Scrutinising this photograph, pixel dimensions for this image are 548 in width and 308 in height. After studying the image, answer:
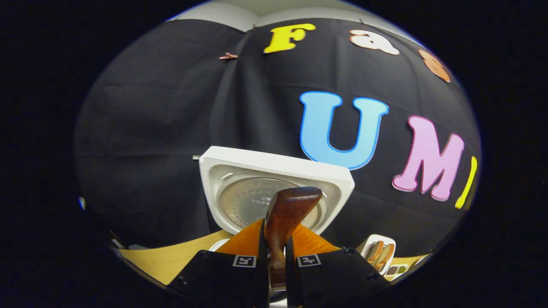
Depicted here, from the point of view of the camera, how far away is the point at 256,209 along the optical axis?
8.84 inches

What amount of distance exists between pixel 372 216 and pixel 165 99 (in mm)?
1188

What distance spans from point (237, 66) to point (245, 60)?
0.051 meters

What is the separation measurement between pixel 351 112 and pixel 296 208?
0.493 m

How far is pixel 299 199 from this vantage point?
0.077 m

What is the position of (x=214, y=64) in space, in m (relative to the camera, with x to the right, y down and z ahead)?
(-0.353, -0.620, 0.583)

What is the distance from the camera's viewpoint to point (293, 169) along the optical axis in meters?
0.173

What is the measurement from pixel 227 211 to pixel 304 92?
539 mm

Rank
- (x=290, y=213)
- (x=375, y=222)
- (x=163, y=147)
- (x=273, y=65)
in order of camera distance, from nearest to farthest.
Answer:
(x=290, y=213), (x=375, y=222), (x=273, y=65), (x=163, y=147)

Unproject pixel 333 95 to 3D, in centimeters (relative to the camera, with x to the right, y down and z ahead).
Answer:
(22.8, -27.0, 44.8)

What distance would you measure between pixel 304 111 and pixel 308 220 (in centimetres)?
45.1

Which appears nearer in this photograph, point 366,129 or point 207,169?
point 207,169

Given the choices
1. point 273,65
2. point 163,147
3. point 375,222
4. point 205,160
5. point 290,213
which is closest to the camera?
point 290,213

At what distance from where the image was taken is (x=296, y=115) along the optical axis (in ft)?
1.750

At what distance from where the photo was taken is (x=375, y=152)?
1.286 ft

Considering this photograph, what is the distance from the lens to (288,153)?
58.2cm

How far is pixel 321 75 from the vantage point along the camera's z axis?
1.499 feet

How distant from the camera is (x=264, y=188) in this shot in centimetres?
19.9

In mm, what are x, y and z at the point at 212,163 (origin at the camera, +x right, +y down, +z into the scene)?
(-85, 11, 179)

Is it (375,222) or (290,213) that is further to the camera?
(375,222)

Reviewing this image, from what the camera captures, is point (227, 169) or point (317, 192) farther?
point (227, 169)

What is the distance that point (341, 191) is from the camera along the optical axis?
170mm

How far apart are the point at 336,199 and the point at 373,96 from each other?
466mm
